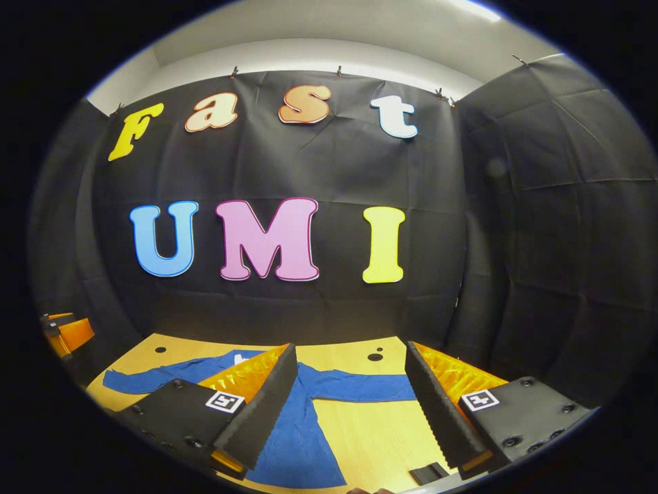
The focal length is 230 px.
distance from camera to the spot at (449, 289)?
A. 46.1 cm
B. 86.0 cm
B
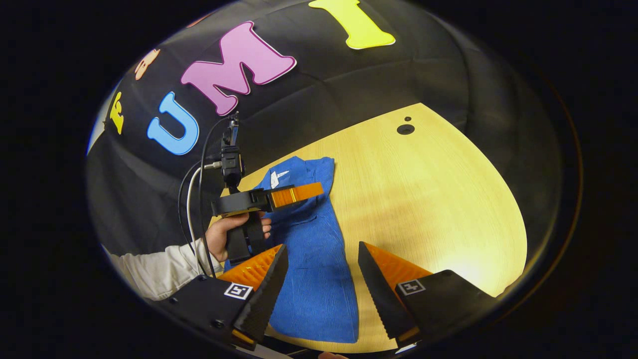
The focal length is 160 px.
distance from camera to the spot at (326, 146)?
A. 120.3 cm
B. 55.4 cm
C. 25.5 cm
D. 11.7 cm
B
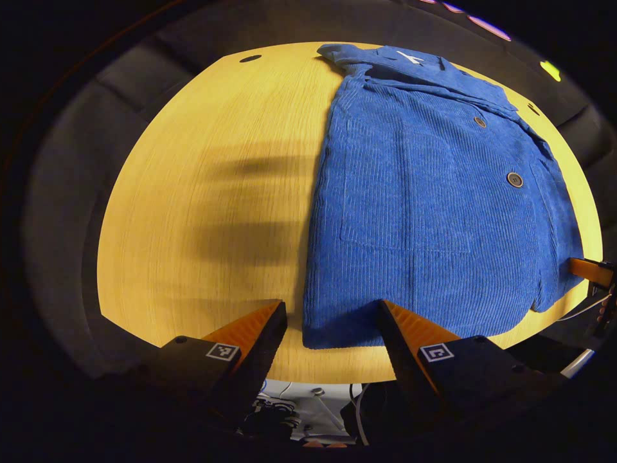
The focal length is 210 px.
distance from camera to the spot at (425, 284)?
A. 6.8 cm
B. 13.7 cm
B
